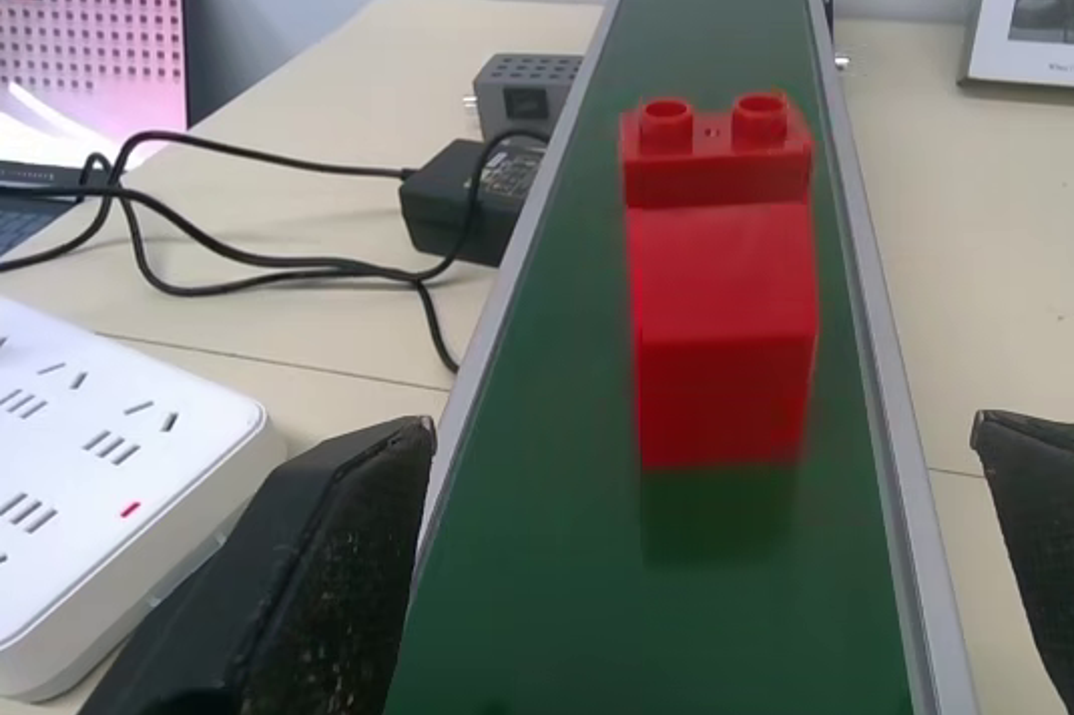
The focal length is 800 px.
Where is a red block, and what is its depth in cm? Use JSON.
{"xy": [725, 314], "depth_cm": 13.4}
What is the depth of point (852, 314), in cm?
18.0
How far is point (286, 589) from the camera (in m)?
0.061
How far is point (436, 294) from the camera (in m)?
0.321
